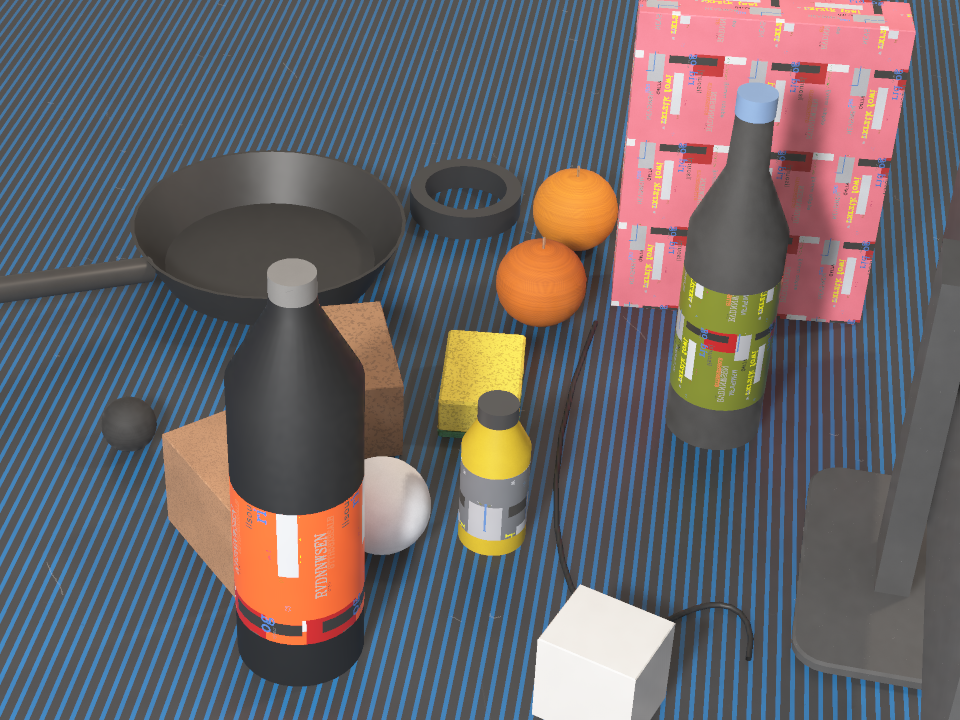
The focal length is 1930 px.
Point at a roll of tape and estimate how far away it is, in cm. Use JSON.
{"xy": [465, 218], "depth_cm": 174.9}
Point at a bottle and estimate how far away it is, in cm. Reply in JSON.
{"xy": [494, 477], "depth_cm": 137.9}
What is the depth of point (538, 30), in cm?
209.9
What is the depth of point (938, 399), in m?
1.286
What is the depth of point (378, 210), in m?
1.746
